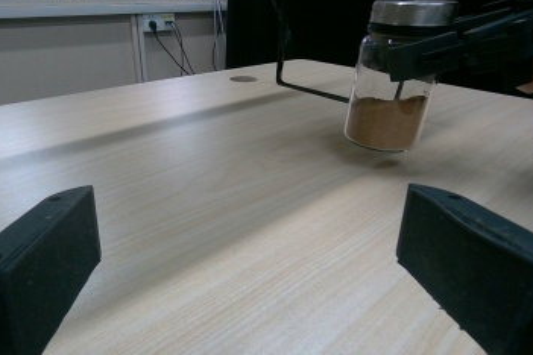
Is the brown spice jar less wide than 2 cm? No
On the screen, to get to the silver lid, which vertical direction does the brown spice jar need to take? Up
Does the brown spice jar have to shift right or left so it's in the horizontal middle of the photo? Left
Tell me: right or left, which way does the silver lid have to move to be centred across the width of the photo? Left
